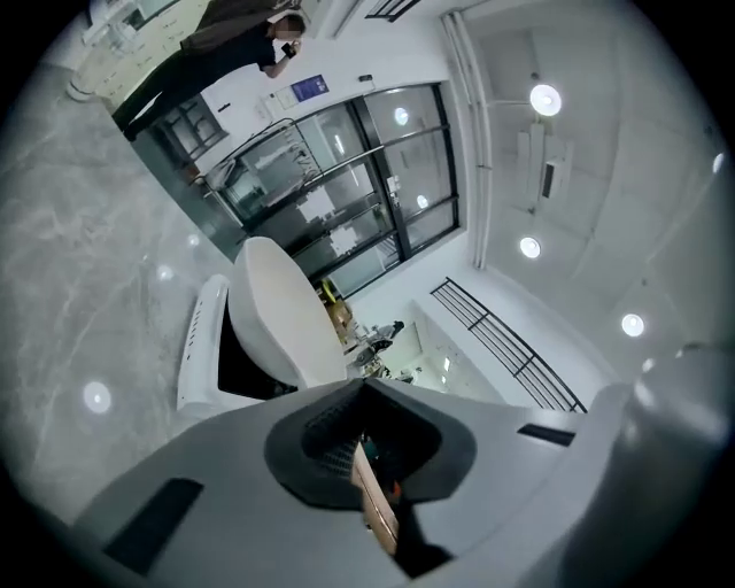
Query: Give me the range from the camera to the point at 473,326. Give it in meters.
Result: approximately 3.51 meters
Query: Can you tell how far the point at 326,201 is from the camera in meters?
Result: approximately 2.50 meters
Query: What is the distance between the camera and the point at 340,136 in meters?
Result: approximately 1.99 meters
Query: How far are the point at 299,191 and the point at 443,172 from each other in meters?
Result: approximately 2.87 meters
Query: Calculate the distance from the point at 473,326 to the point at 308,153. Give it in meters.
Result: approximately 4.47 meters
